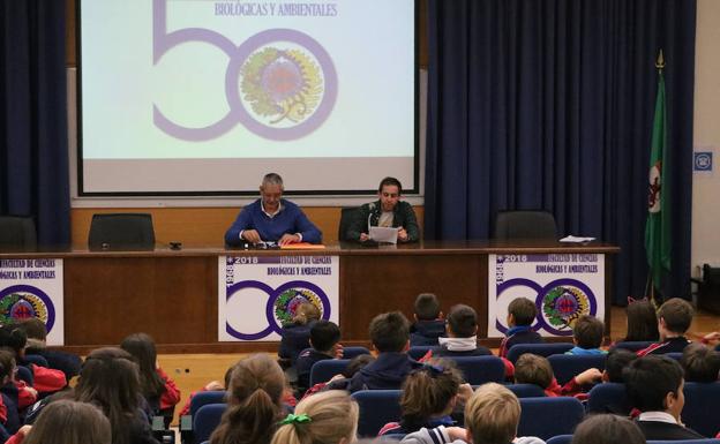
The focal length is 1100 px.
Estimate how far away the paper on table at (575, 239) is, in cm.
794.1
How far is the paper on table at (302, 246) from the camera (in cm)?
769.5
